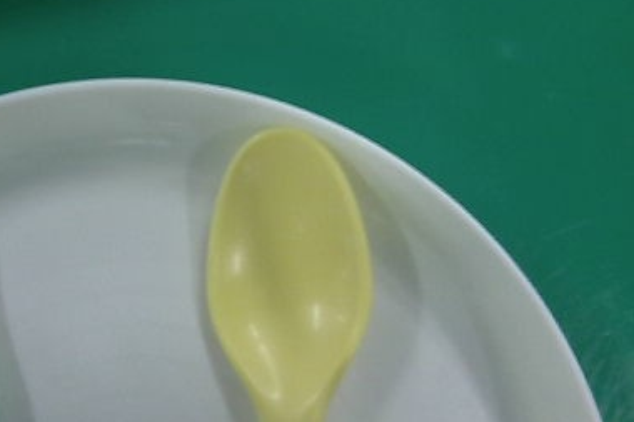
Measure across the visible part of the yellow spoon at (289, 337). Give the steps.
Real size: about 3.0 cm
Opposite edges: (216, 337), (362, 337)
Apparent size = 362 - 216 = 146 px
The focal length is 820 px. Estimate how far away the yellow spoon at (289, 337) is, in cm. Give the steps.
Distance from the camera = focal length * real size / apparent size = 820 * 3.0 / 146 = 16.8 cm
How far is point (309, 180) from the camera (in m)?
0.167
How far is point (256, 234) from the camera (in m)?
0.169
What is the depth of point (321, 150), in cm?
16.6
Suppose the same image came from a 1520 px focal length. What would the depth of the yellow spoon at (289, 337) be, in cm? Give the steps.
Distance from the camera = focal length * real size / apparent size = 1520 * 3.0 / 146 = 31.2 cm
